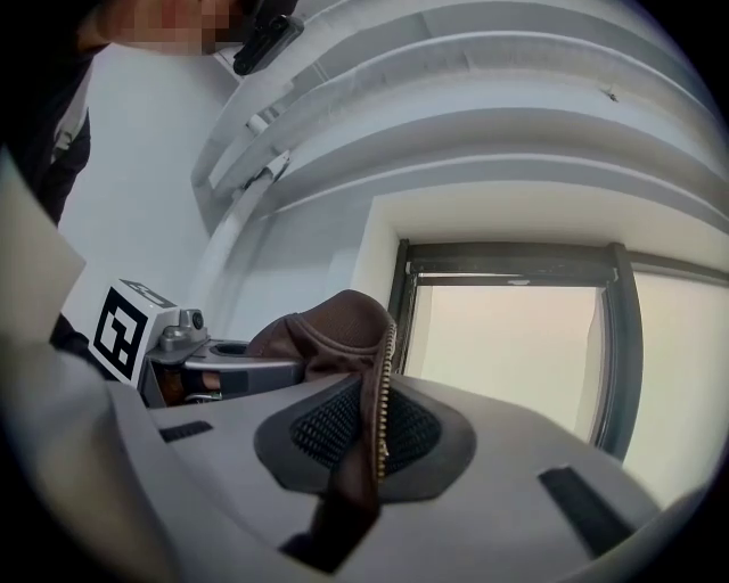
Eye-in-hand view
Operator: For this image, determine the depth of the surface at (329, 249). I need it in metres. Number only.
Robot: 0.530
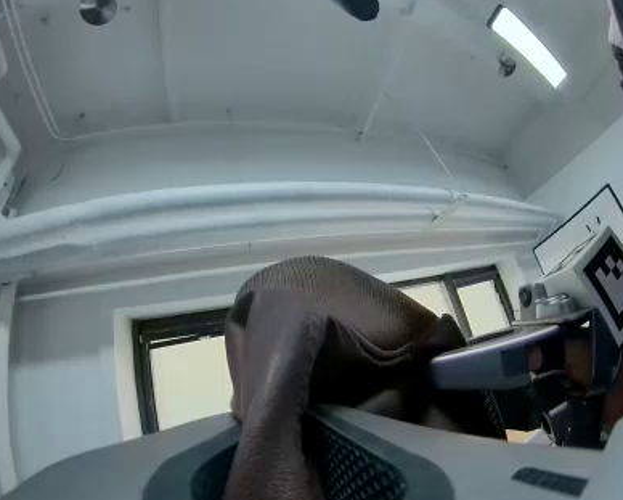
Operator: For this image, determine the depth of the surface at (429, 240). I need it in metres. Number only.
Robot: 1.816
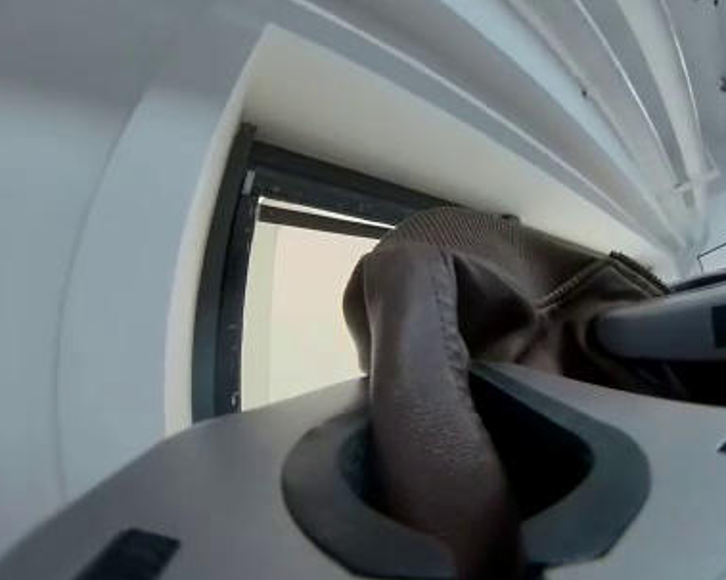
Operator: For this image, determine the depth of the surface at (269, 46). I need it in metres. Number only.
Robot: 0.360
